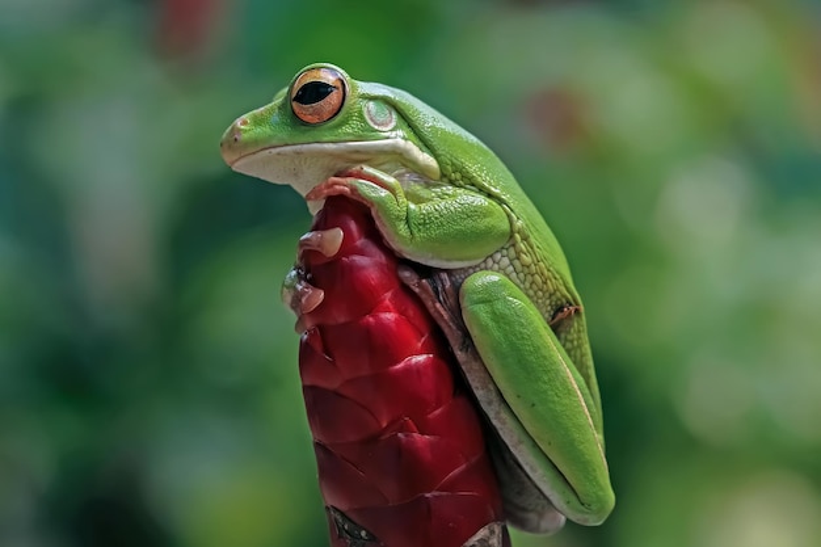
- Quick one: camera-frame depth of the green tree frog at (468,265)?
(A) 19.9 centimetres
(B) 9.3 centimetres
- A
